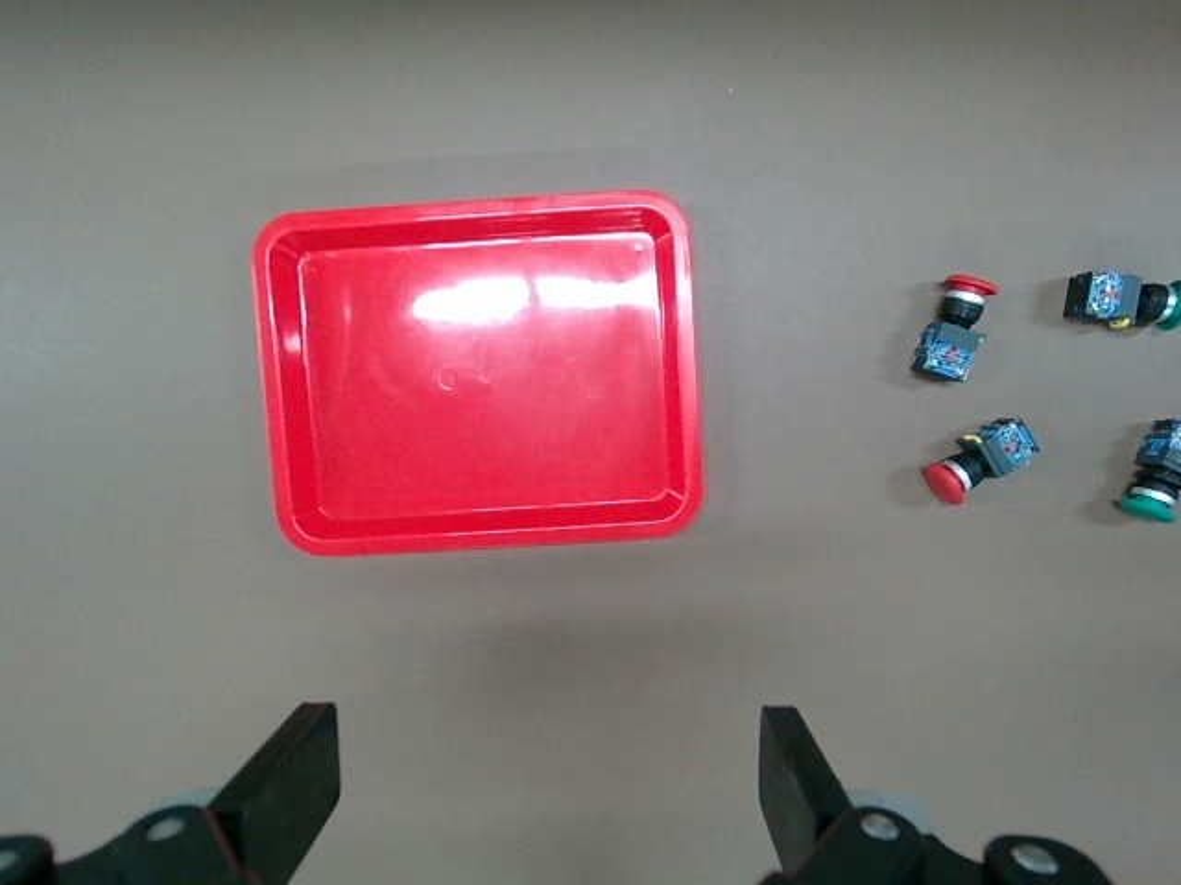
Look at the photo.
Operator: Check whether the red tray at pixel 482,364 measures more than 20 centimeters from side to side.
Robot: Yes.
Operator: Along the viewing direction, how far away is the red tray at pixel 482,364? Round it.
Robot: Somewhere near 57 centimeters.
